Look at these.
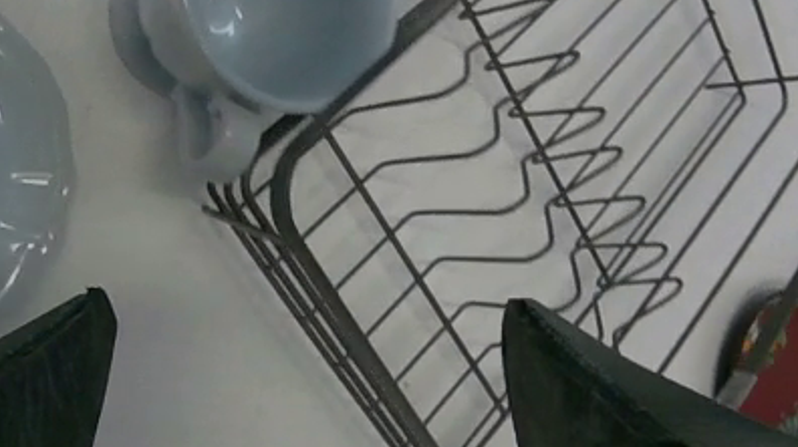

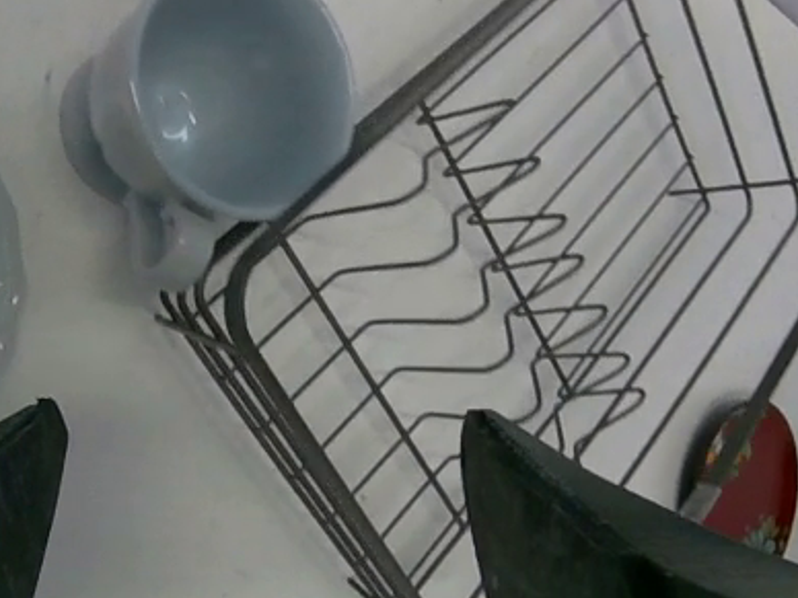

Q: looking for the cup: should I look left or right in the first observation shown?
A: left
